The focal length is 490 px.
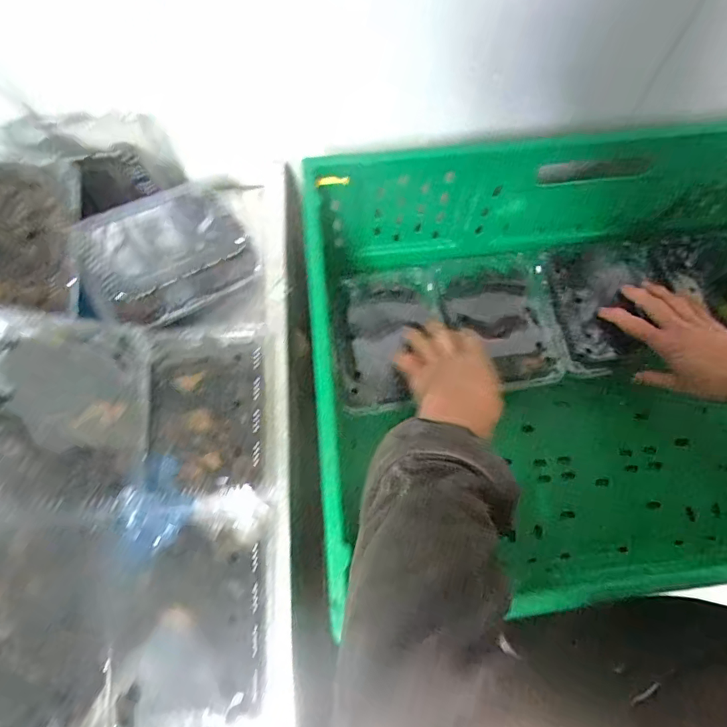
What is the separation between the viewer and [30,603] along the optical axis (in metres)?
0.373

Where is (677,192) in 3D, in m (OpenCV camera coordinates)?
(0.370, -0.202, 0.574)

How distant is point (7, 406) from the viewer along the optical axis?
1.276 ft

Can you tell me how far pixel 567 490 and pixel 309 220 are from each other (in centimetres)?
40.1

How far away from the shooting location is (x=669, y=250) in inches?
25.83

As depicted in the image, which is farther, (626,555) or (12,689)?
(626,555)

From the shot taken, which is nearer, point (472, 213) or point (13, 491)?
point (13, 491)

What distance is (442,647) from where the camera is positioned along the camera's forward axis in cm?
19.4

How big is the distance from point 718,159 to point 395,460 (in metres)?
0.520

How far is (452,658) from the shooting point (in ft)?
0.625

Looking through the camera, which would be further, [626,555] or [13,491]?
[626,555]

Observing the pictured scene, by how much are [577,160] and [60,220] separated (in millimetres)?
489

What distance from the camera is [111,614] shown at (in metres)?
0.390

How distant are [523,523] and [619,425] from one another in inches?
6.57

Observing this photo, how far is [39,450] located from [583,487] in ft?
1.740

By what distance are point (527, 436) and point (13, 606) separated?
0.503 metres

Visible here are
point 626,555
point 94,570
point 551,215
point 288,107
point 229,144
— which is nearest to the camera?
point 94,570

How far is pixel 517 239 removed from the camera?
600 millimetres

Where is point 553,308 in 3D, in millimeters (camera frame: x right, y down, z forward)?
(231, -67, 591)

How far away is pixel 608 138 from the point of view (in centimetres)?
45.9

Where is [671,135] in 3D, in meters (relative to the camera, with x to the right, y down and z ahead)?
(0.294, -0.218, 0.465)

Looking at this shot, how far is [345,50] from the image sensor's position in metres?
0.544

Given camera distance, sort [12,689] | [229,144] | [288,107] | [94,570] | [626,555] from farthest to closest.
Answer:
[229,144], [288,107], [626,555], [94,570], [12,689]
